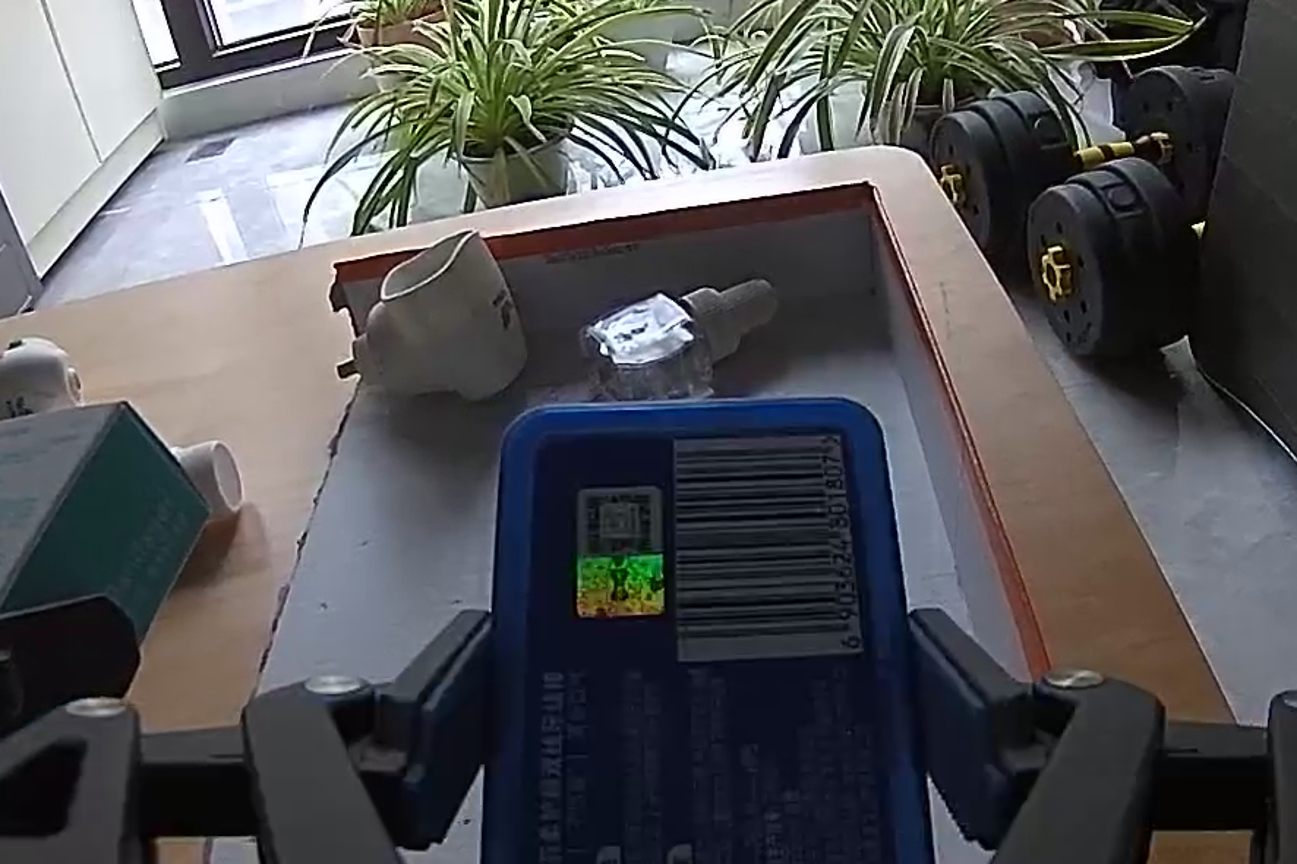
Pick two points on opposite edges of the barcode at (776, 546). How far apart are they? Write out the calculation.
True size ≈ 2.2 cm
Edge pixels: (674, 551), (852, 543)
Apparent size = √((852 − 674)² + (551 − 543)²) = 178 px
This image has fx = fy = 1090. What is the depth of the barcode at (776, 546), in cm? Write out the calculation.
Distance from the camera = focal length × true size ÷ apparent size = 1090 × 2.2 ÷ 178 = 13.5 cm
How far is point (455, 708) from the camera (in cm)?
11.0
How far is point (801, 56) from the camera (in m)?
1.180
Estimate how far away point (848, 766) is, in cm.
11.7
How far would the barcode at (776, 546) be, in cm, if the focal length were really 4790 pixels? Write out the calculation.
Distance from the camera = focal length × true size ÷ apparent size = 4790 × 2.2 ÷ 178 = 59.2 cm
